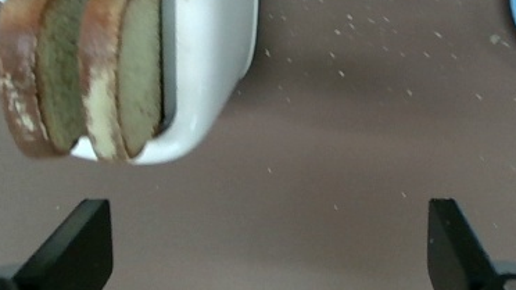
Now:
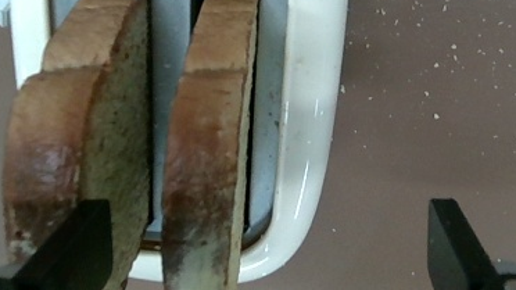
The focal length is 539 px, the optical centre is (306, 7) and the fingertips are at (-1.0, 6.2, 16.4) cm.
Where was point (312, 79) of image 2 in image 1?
[194, 12]
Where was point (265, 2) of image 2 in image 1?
out of view
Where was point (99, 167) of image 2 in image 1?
[51, 48]
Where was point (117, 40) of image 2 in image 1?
out of view
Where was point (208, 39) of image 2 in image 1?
out of view
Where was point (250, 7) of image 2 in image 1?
out of view
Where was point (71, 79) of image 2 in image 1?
out of view
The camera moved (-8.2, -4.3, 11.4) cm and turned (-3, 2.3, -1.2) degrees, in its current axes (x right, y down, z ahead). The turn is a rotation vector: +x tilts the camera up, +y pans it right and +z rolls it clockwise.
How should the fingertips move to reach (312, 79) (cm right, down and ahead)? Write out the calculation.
In image 1: (194, 12)
Lens distortion: small
Without the rotation = (194, 12) rotated by (3, -2.3, 1.2) degrees = (171, -19)
Shift in x = 171 − 312 = -141 px
Pixels from centre = 171 − 306 = -135 px
Depth = (focal length × move right − pixels from centre × move ahead) / shift = (539 × (-8.2) − (-135) × 11.4) / (-141) = (-4419.8 − (-1539)) / (-141) = -2880.8 / (-141) = 20.4 cm
Right of the camera = (x − centre x) × depth / focal length = (312 − 306) × 20.4 / 539 = 0.2 cm
Down from the camera = (y − centre y) × depth / focal length = (79 − 7) × 20.4 / 539 = 2.7 cm
From the fingertips = (right, down, depth) − fingertips = (0.2, 2.7, 20.4) − (-1.0, 6.2, 16.4) = (1.2, -3.5, 4.0) cm
Would closing now pinch that exact spot? no
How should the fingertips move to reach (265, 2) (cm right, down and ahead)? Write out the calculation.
In image 1: out of view, so can't triangulate
Depth ≈ 19.9 cm
Right of the camera = (x − centre x) × depth / focal length = (265 − 306) × 19.9 / 539 = -1.5 cm
Down from the camera = (y − centre y) × depth / focal length = (2 − 7) × 19.9 / 539 = -0.2 cm
From the fingertips = (right, down, depth) − fingertips = (-1.5, -0.2, 19.9) − (-1.0, 6.2, 16.4) = (-0.5, -6.4, 3.5) cm
Would closing now pinch that exact spot? no
